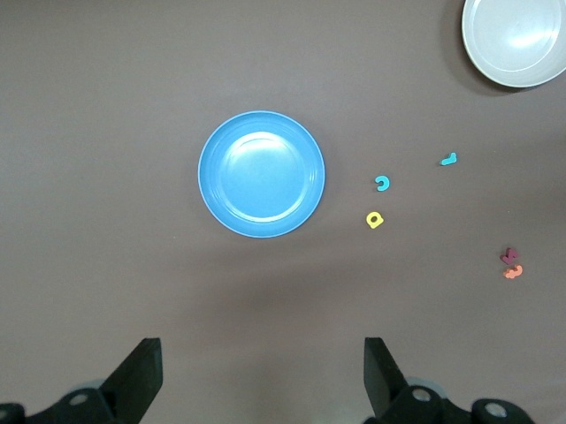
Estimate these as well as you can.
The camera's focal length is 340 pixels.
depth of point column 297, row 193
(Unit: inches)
approximately 21.9 inches

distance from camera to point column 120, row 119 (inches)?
approximately 21.0 inches

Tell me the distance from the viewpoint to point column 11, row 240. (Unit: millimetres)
approximately 560 millimetres

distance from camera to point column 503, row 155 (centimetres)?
approximately 56.6 centimetres

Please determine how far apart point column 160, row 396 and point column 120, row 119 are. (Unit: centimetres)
approximately 48.7 centimetres

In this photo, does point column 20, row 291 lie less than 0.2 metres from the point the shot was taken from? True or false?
false

